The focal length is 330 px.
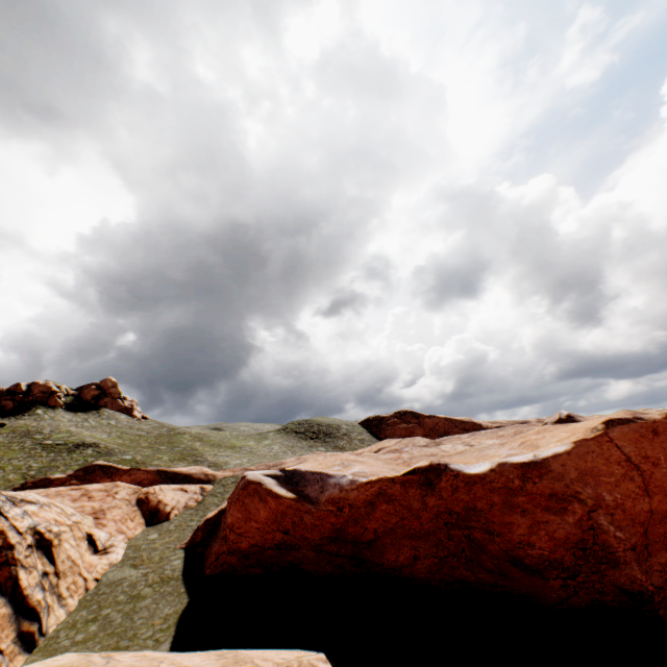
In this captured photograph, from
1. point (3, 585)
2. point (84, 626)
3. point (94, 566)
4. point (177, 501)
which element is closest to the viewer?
point (3, 585)

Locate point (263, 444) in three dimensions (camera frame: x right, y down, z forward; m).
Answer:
(-11.61, 18.33, 55.06)

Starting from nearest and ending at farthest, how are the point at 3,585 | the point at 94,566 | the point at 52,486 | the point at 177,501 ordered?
the point at 3,585
the point at 94,566
the point at 177,501
the point at 52,486

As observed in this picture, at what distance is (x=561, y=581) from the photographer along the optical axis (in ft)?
50.1

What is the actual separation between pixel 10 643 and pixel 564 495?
77.8 feet

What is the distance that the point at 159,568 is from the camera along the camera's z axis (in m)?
19.8

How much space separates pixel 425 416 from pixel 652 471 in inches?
1903

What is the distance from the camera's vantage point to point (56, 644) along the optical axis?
14156mm

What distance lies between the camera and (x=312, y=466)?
20.5 meters

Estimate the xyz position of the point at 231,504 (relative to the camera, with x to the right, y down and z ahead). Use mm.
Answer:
(-5913, 9976, 19406)

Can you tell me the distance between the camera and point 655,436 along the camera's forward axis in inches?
632

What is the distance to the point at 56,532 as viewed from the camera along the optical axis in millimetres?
17859

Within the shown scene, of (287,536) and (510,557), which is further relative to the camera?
(287,536)

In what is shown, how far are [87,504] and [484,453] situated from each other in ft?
93.4

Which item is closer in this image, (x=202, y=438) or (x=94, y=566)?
(x=94, y=566)

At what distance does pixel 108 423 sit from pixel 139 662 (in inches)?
2337

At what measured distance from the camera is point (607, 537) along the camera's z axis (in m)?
14.5

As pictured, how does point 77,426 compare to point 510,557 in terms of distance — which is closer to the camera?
point 510,557

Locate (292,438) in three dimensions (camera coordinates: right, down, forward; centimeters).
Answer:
(-746, 1898, 6044)

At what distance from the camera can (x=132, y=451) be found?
45.6 metres

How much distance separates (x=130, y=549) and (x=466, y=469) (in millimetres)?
22223

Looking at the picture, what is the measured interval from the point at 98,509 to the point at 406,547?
72.8 ft

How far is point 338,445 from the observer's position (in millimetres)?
55500
